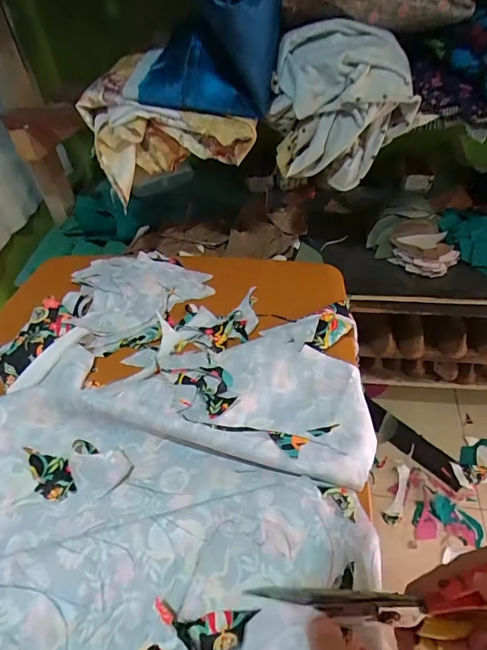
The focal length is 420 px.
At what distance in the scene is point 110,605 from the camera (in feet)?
1.07

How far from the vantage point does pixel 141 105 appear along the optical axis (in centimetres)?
56.8

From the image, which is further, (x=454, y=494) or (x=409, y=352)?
(x=454, y=494)

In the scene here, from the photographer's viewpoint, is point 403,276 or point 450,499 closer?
point 403,276

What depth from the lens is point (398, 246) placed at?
749 millimetres

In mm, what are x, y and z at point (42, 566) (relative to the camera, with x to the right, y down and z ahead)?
(-161, 194, 339)

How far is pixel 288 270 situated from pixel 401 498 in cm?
74.3

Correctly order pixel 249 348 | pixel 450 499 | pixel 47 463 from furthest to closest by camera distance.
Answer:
pixel 450 499 > pixel 249 348 > pixel 47 463

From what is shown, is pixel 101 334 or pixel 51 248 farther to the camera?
pixel 51 248

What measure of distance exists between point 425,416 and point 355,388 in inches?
34.10

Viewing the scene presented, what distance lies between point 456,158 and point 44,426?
3.892ft

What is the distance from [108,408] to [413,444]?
0.95 m

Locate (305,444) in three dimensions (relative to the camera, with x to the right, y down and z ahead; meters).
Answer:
(0.059, 0.115, 0.406)

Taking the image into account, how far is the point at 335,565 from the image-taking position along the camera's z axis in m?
0.33

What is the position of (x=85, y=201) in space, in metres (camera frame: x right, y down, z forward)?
(-0.334, -0.262, 0.895)

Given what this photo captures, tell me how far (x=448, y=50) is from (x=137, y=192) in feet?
2.02

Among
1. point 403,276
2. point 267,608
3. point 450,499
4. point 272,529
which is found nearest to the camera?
point 267,608

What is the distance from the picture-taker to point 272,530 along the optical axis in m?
0.35

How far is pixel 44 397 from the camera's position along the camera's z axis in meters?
0.42

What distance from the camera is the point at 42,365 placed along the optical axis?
481 mm

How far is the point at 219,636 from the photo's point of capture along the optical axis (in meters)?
0.28

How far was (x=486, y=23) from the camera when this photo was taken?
556mm

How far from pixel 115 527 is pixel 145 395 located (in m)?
0.14
